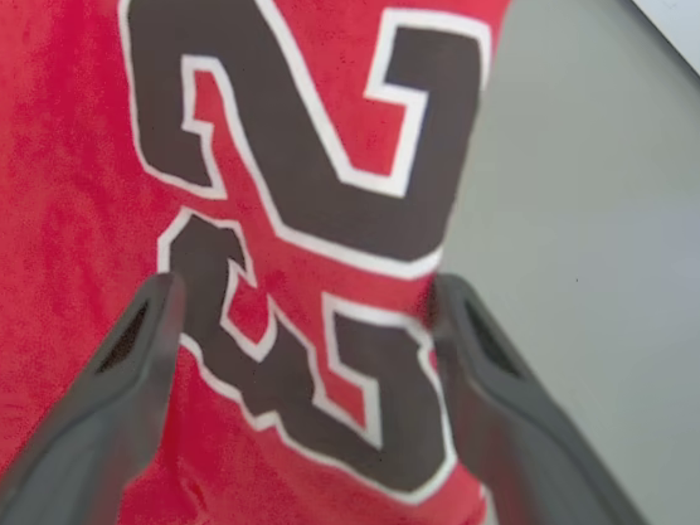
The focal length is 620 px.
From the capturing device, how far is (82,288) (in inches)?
5.96

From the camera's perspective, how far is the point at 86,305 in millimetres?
151

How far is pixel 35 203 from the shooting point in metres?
0.15

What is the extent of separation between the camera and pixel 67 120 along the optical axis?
5.91 inches

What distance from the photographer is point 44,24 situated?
14.7cm

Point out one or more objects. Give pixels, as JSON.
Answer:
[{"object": "floor", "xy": [623, 312]}]

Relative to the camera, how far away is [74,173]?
0.496 feet
